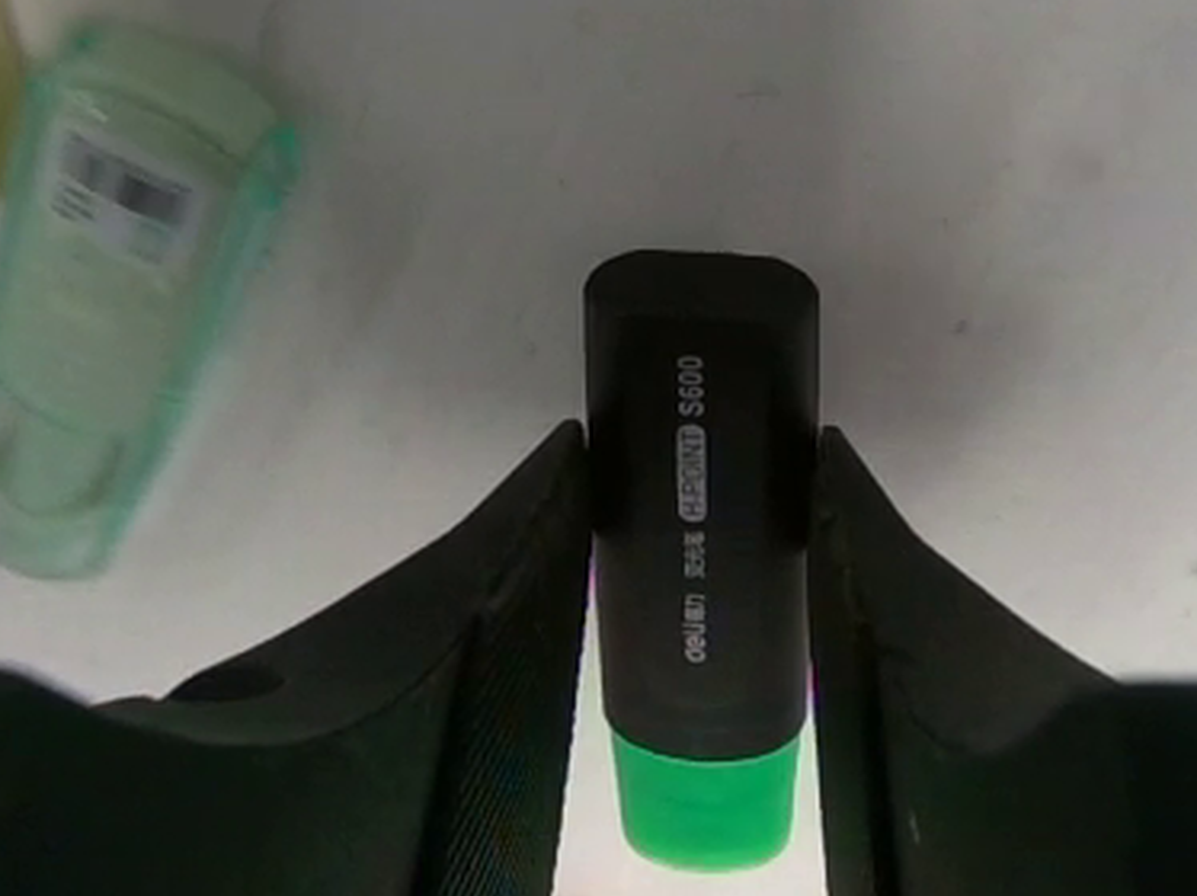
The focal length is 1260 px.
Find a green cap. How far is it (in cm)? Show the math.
Position in the image: (696, 814)
Endpoints: (623, 800), (792, 806)
Apparent size = √((792 - 623)² + (806 - 800)²) = 169 px
Physical size ≈ 2.2 cm
Distance = focal length × physical size / apparent size = 1260 × 2.2 / 169 = 16.4 cm
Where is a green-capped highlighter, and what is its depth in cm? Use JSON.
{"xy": [155, 164], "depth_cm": 12.7}
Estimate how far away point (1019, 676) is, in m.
0.08
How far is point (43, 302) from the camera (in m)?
0.14
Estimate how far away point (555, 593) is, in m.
0.11
